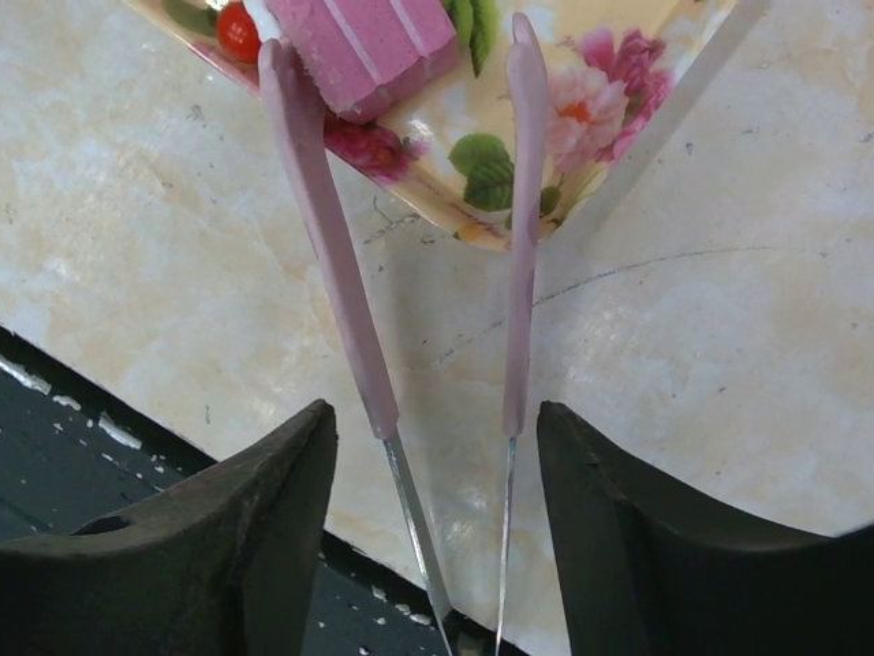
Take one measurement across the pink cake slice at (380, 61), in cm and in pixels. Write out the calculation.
True size ≈ 3.9 cm
Endpoints: (303, 61), (458, 61)
Size in pixels = 458 - 303 = 155 px
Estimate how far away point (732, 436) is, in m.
0.181
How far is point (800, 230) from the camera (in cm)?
17.0
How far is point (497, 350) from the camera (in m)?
0.176
